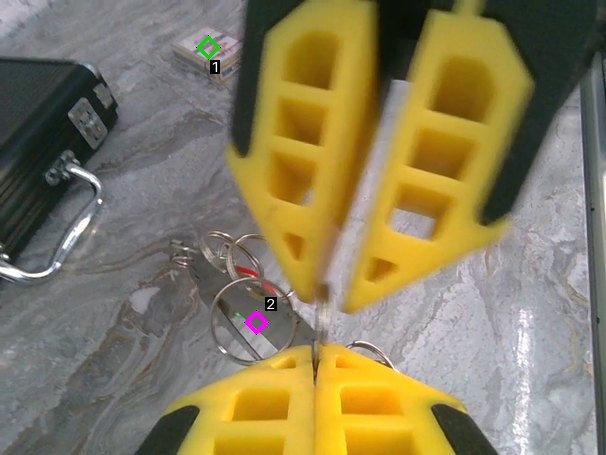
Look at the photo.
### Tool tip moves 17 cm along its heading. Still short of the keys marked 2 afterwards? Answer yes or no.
no

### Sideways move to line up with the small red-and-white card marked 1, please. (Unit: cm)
left: 11.8

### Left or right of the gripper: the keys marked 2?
left

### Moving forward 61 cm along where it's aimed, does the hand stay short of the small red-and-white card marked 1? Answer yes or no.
no

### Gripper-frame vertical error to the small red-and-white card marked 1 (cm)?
up: 7.6

